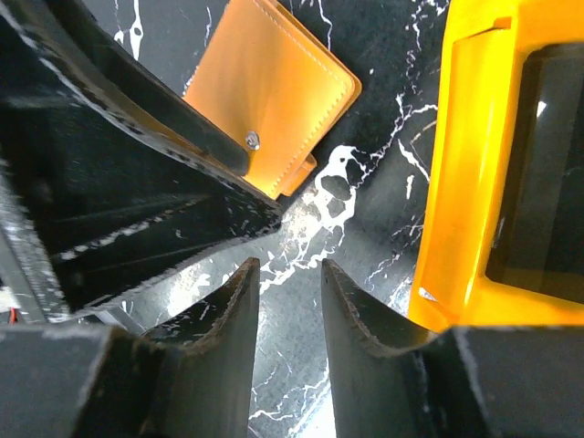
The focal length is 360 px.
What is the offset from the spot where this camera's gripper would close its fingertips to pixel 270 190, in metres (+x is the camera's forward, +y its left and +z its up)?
(0.024, 0.010, 0.035)

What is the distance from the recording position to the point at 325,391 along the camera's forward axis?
0.211 m

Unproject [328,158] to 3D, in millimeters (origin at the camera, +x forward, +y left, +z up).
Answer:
(178, -16, 32)

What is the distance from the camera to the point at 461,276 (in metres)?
0.123

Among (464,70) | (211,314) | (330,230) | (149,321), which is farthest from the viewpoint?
(149,321)

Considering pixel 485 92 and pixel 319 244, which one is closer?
pixel 485 92

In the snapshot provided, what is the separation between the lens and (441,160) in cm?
12.3

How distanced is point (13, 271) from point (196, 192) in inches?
2.03

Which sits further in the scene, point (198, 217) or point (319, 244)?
point (319, 244)

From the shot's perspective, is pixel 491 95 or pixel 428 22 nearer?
pixel 491 95

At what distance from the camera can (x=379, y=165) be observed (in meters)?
0.167

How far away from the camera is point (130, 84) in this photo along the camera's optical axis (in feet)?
0.438

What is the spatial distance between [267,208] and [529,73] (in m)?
0.110

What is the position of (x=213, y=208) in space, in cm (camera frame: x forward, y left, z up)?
(12.1, 2.8, 0.5)

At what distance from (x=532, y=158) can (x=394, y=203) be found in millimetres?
57

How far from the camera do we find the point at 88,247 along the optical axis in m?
0.098

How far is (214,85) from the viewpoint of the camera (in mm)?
178

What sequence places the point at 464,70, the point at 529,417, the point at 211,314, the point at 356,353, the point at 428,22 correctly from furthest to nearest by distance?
the point at 428,22 → the point at 464,70 → the point at 211,314 → the point at 356,353 → the point at 529,417

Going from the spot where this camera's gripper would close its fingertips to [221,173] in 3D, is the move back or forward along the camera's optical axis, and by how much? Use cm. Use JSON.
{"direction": "back", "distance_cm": 3.4}

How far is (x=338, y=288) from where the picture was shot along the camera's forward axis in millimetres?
107

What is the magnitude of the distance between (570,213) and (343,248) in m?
0.096

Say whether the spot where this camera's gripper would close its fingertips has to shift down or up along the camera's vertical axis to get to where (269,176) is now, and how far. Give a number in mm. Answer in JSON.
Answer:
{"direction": "up", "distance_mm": 41}

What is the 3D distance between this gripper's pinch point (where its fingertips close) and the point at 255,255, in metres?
0.067

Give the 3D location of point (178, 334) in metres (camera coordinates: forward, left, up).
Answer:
(0.074, 0.024, -0.023)

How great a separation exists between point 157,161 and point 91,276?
0.043 meters

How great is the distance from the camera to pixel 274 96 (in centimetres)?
15.9

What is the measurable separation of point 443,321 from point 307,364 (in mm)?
108
